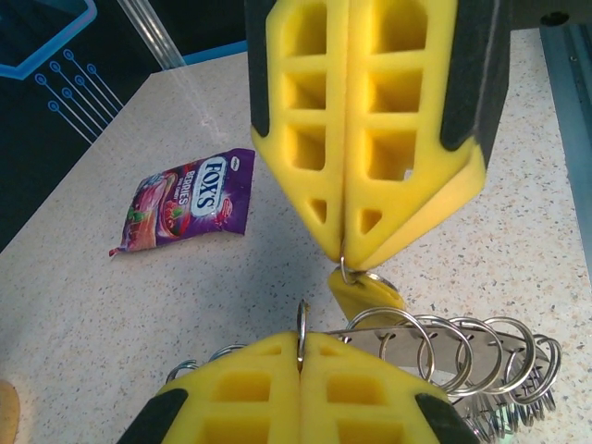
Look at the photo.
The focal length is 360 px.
Query: How far do the arm's fingertips sit from the purple candy bag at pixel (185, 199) in inches? Roughly is fine.
Result: My estimate: 13 in.
